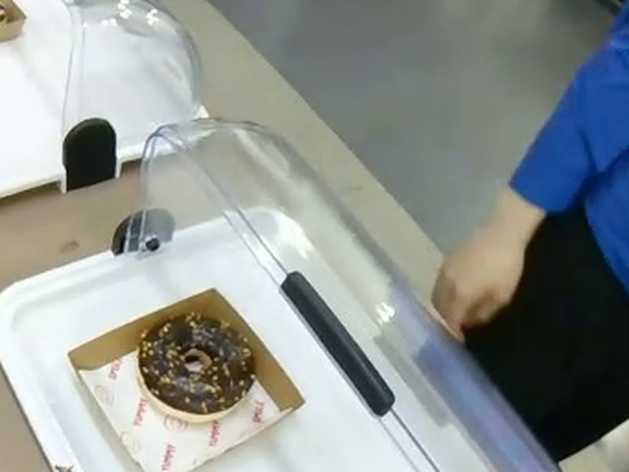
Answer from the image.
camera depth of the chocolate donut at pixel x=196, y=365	507 millimeters
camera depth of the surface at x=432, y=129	2568 millimeters
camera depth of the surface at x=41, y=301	512 millimeters
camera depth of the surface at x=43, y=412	445 millimeters
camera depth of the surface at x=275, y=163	463 millimeters
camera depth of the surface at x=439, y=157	2468 millimeters
